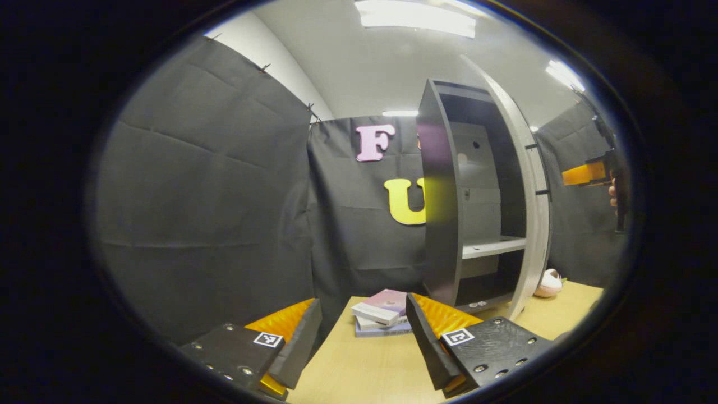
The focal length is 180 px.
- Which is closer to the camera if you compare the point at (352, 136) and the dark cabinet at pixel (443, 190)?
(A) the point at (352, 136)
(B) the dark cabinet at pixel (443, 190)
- B
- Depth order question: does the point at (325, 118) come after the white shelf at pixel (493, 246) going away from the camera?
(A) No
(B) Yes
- B
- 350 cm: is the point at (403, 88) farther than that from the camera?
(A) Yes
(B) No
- B
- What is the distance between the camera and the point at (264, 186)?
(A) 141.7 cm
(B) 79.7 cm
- B
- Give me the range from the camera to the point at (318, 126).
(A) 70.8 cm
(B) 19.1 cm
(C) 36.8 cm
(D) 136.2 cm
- D
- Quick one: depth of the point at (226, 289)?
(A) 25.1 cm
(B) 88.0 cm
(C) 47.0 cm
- C
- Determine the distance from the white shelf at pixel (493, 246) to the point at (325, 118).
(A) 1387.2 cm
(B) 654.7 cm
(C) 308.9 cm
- C
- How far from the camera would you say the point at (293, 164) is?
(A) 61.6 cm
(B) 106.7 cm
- B
